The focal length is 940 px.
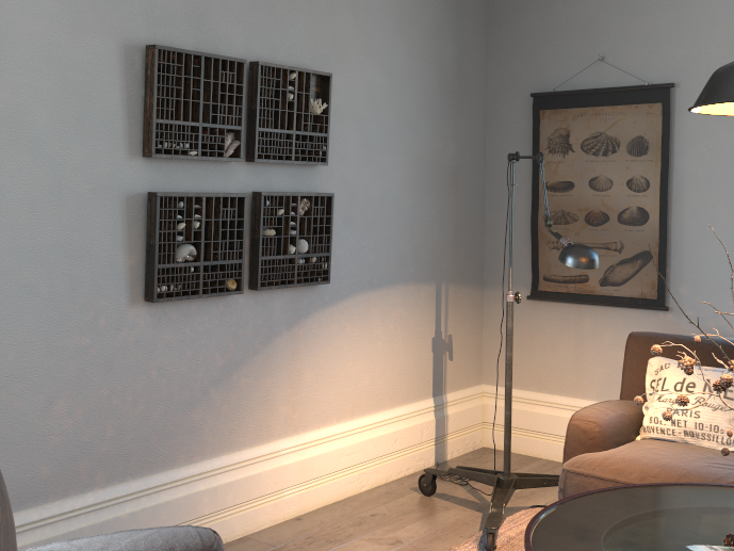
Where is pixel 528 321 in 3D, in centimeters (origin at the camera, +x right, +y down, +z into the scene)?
(90, 26, 532)

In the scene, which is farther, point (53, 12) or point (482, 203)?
point (482, 203)

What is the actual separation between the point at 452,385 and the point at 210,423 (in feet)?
5.91

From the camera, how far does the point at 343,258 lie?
14.7 feet

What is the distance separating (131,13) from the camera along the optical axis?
3430mm

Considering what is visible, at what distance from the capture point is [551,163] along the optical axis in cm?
513

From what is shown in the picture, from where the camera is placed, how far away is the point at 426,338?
5.06m

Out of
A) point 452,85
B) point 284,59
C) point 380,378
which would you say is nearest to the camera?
point 284,59

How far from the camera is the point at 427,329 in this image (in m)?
5.06

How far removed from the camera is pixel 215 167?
12.5ft

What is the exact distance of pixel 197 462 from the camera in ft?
12.5

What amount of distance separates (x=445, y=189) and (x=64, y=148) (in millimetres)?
2389

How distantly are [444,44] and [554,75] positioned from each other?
0.63 metres

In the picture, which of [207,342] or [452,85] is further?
[452,85]

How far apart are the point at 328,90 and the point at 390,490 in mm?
1952

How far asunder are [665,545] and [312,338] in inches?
81.3

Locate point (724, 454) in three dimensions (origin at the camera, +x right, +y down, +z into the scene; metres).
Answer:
(0.96, 0.48, 2.58)

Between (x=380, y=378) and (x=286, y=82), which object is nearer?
(x=286, y=82)

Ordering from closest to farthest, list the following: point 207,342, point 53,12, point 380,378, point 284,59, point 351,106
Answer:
point 53,12 < point 207,342 < point 284,59 < point 351,106 < point 380,378

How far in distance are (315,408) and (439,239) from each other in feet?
4.11

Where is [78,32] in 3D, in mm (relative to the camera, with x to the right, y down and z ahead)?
(-1009, -849, 3257)

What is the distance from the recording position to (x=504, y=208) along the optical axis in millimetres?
5371

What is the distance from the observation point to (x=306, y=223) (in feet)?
13.6
